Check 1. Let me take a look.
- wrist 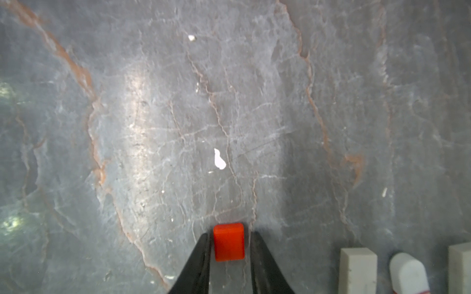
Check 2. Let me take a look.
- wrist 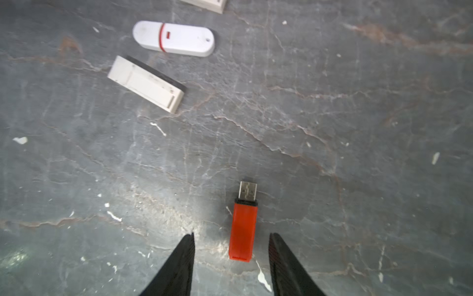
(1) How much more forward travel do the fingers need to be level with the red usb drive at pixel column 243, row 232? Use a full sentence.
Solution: To be level with the red usb drive at pixel column 243, row 232, the gripper must still advance 1.8 centimetres.
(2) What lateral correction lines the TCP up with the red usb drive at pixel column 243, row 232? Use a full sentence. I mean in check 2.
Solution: Measured left/right from the fingertips, the red usb drive at pixel column 243, row 232 sits 0.7 centimetres right.
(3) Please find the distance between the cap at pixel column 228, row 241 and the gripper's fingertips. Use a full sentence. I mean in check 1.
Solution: From the fingertips, the distance to the cap at pixel column 228, row 241 comes to 0.3 centimetres.
